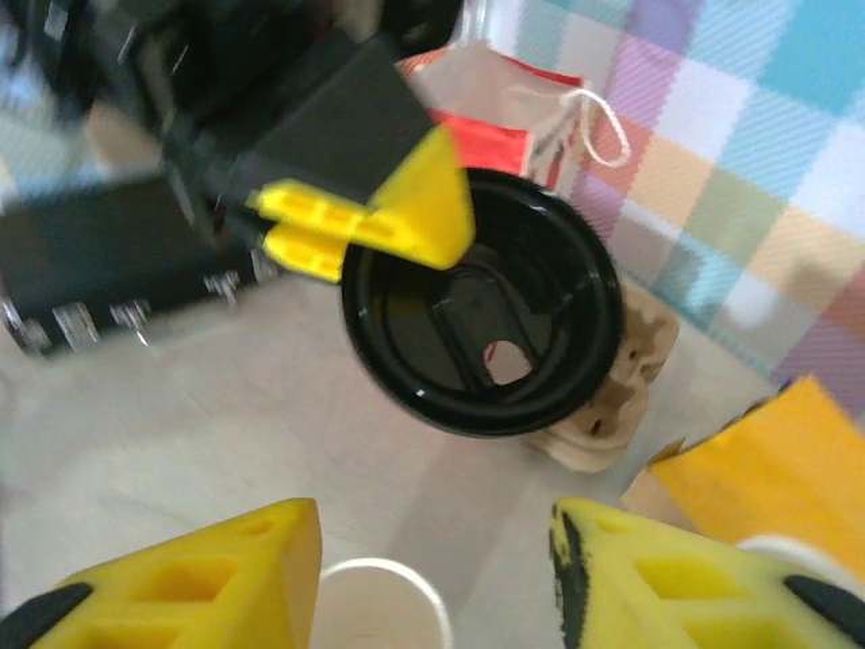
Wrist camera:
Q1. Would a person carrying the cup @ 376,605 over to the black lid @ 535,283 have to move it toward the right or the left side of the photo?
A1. Right.

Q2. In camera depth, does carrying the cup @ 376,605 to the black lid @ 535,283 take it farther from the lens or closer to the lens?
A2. Closer.

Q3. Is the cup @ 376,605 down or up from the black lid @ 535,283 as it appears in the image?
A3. Down.

